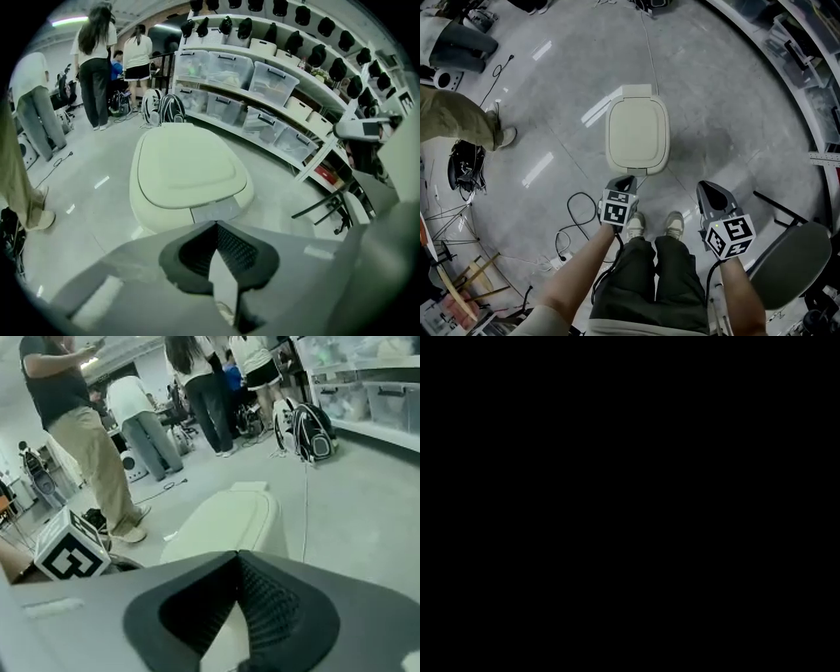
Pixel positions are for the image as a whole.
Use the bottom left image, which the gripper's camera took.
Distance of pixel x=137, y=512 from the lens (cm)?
Roughly 144.5 cm.
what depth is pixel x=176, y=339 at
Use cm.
It's roughly 113.3 cm from the lens.
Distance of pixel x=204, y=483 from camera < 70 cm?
no
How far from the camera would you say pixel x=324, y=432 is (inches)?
Somewhere near 35.2 in.
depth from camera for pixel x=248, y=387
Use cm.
173.9 cm, roughly.
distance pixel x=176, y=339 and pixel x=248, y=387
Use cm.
Around 99.5 cm, point to point.
